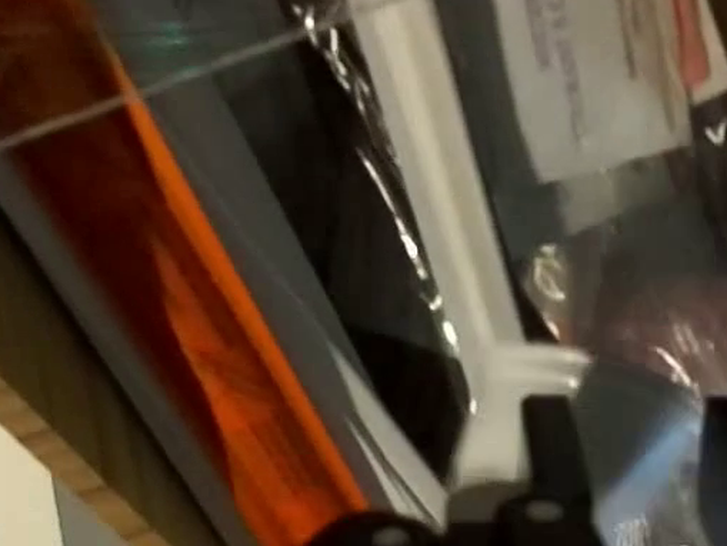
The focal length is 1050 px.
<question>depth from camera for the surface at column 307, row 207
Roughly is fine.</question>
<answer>209 millimetres</answer>
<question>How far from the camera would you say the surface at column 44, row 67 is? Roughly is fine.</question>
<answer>186 millimetres</answer>
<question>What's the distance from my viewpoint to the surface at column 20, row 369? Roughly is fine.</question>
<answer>198 millimetres</answer>
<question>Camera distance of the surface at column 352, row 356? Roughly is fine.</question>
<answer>209 millimetres</answer>
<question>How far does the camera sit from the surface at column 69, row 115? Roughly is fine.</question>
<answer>187 millimetres</answer>
